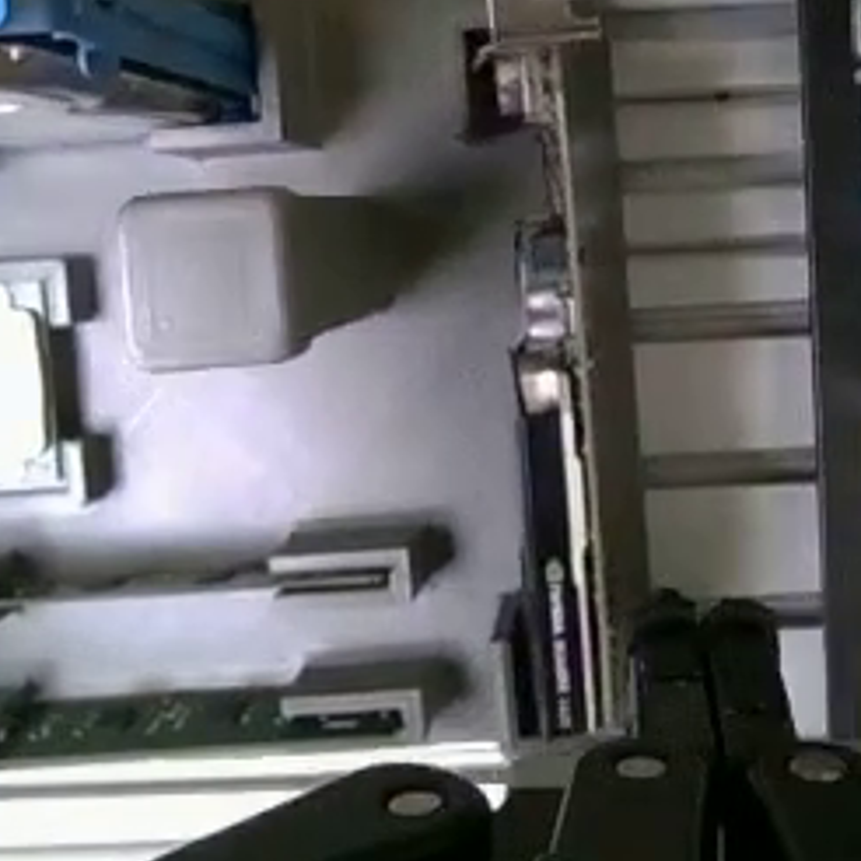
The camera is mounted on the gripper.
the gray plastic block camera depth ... 0.224 m
